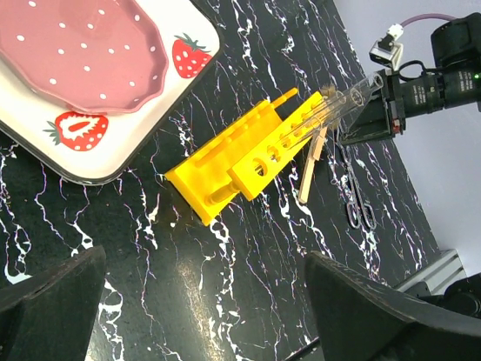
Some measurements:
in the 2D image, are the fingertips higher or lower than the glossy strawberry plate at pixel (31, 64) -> lower
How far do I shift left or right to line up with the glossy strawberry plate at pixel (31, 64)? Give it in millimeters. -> left 177
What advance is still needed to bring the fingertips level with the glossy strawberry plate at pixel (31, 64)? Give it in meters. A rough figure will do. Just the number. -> 0.25
